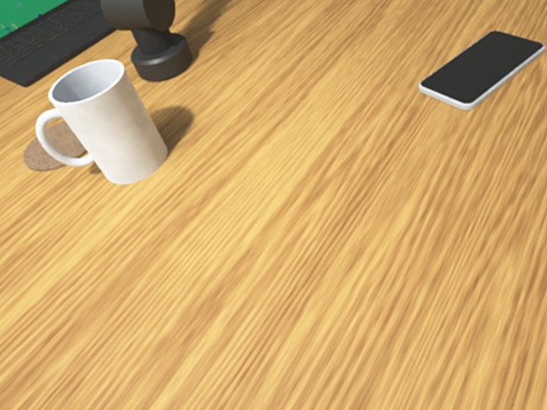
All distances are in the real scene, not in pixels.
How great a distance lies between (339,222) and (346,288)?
0.069 metres

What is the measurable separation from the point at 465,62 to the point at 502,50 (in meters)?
0.047

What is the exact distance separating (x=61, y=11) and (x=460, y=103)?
831 mm

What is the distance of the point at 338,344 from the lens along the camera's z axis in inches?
12.27

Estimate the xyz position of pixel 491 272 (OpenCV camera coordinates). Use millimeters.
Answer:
(172, 53, 323)

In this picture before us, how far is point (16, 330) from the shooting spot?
1.256ft

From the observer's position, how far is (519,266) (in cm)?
32.1

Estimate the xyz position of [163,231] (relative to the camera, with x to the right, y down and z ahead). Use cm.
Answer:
(-11.2, 2.7, 42.5)

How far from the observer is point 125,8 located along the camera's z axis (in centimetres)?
55.5

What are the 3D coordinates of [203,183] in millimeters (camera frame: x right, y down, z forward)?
(-77, -24, 460)

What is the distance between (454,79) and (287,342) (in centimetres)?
35.6

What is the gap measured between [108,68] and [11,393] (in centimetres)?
32.6

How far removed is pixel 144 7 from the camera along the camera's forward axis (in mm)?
544

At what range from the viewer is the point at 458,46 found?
0.529 meters

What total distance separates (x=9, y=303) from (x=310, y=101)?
39.0cm

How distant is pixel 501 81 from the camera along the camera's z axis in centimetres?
45.7

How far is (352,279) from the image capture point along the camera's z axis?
344mm

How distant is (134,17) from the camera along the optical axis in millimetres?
558
